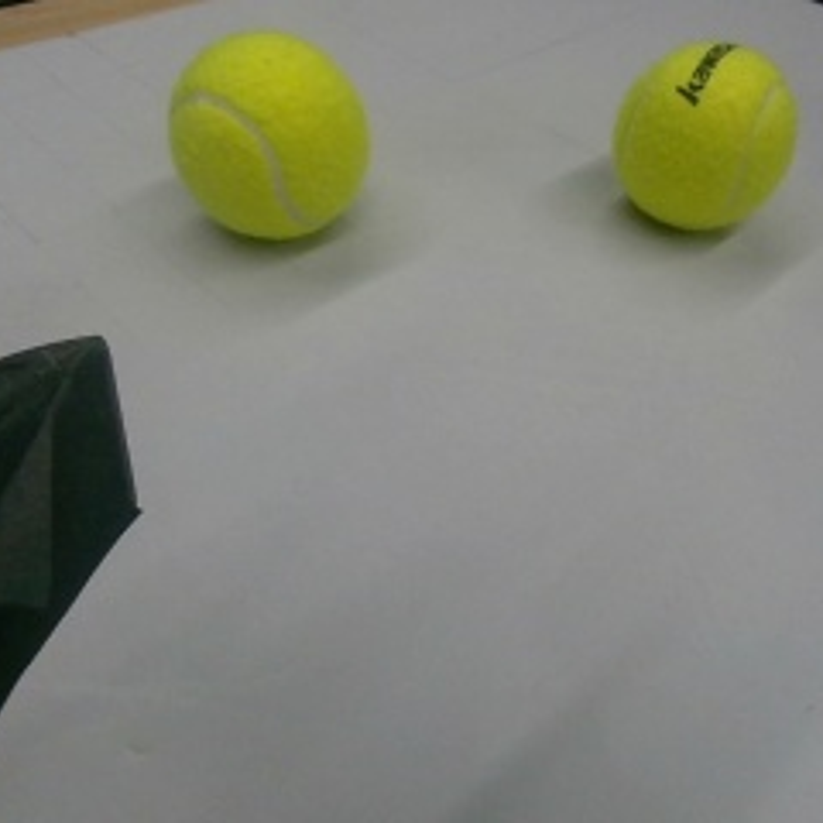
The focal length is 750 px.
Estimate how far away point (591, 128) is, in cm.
35.5
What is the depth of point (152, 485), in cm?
19.7
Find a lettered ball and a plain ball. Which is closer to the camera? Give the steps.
Lettered ball: pixel (708, 135), depth ≈ 25.6 cm
Plain ball: pixel (269, 135), depth ≈ 22.8 cm
Depths: 22.8 < 25.6
Closer: plain ball
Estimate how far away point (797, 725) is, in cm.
16.9
